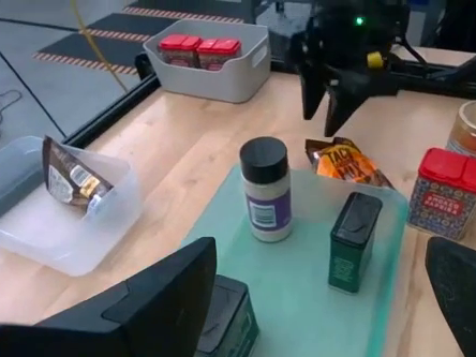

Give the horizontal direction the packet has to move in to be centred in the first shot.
right
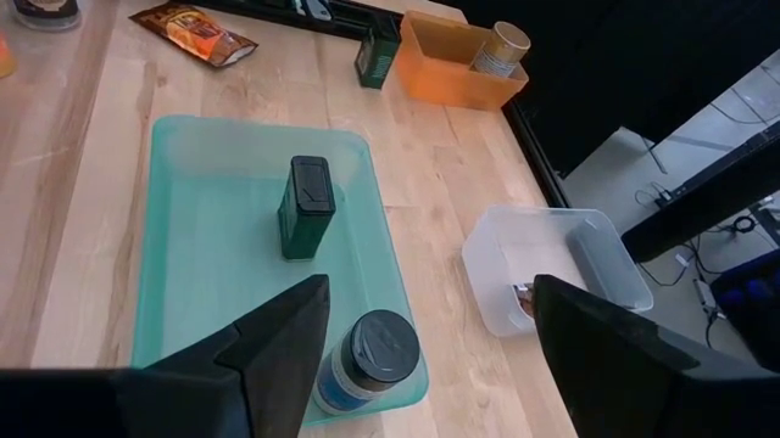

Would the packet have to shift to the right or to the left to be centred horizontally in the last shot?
right
